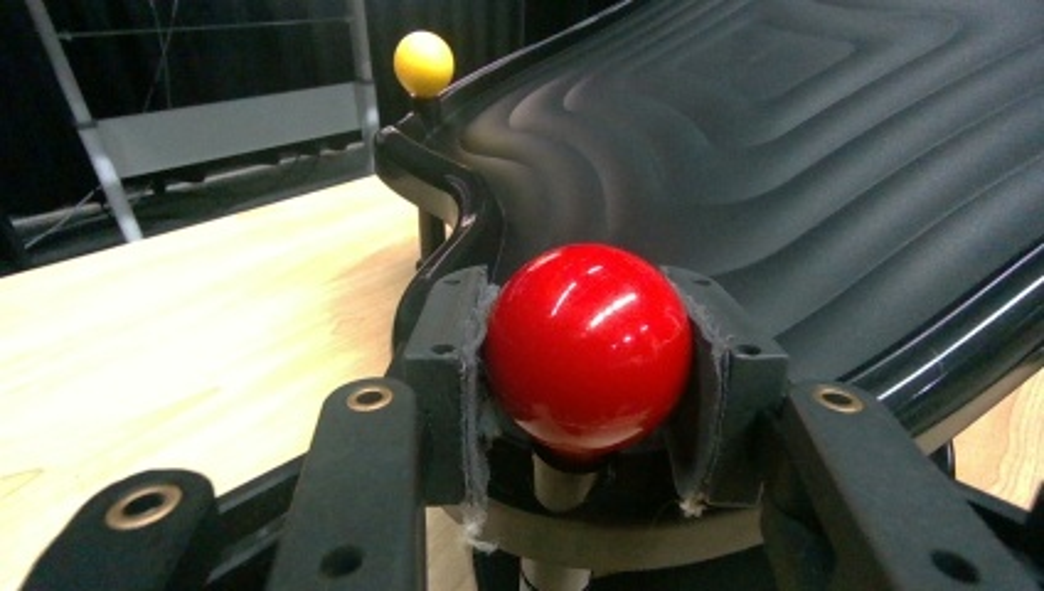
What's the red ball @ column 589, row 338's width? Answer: 3.3 cm.
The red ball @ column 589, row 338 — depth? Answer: 7.9 cm.
